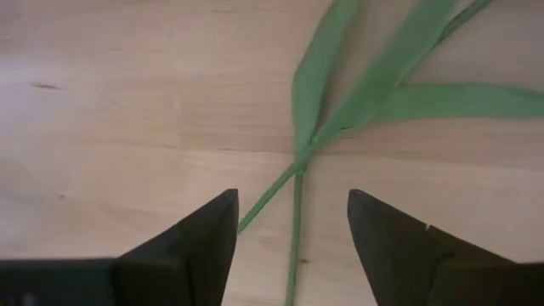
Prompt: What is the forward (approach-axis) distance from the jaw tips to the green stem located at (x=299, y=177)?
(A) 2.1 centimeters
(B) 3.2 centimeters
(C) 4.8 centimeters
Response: (C) 4.8 centimeters

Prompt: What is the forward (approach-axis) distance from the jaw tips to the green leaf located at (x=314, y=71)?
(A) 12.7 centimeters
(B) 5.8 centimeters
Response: (B) 5.8 centimeters

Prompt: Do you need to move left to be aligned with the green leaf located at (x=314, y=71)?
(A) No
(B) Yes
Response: (A) No

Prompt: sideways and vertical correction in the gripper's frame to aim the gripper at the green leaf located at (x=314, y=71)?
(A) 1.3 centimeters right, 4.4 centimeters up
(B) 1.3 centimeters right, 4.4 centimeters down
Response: (A) 1.3 centimeters right, 4.4 centimeters up

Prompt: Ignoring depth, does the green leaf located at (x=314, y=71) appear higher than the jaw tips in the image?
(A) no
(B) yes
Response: (B) yes

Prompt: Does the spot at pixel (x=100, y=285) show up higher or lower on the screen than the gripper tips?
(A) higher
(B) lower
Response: (B) lower

